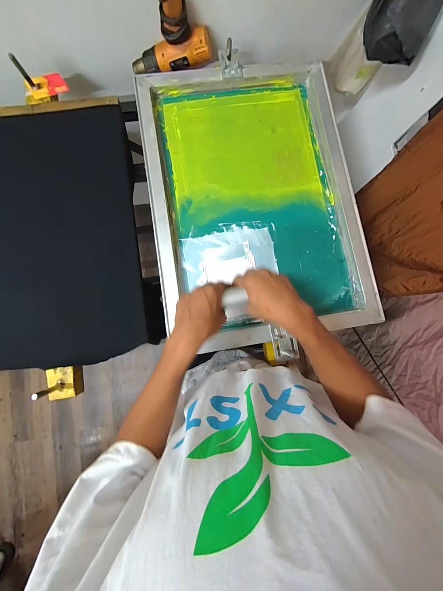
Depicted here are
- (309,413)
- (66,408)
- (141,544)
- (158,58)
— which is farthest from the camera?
(66,408)

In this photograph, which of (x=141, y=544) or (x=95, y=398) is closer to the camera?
(x=141, y=544)

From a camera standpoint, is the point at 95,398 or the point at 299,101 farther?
the point at 95,398

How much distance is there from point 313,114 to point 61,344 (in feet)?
2.642

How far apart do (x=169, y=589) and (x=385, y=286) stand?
2.561ft

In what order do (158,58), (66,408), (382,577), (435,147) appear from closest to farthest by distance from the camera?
1. (382,577)
2. (435,147)
3. (158,58)
4. (66,408)

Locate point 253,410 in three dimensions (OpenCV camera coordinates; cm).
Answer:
(3.7, 13.5, 27.7)

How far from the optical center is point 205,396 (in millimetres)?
335

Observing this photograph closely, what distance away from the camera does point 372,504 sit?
0.559 feet

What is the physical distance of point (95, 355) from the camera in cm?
55.5

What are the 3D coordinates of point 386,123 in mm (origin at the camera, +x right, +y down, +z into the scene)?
(488, -509, 697)

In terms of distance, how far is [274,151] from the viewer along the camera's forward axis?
58.1 cm

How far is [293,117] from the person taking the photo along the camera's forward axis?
0.593m

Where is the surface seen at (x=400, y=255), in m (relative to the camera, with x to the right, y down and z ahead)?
(0.495, -0.110, 0.651)

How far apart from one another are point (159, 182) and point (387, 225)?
0.668 m

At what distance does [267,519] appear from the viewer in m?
0.167

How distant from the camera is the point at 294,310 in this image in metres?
0.338

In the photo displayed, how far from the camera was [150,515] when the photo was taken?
0.191m

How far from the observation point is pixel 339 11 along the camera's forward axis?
61.3 centimetres

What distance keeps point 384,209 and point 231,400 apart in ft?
2.429

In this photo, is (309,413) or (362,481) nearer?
(362,481)

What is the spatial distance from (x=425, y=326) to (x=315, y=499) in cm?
59.0

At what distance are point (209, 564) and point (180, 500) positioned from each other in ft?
0.155
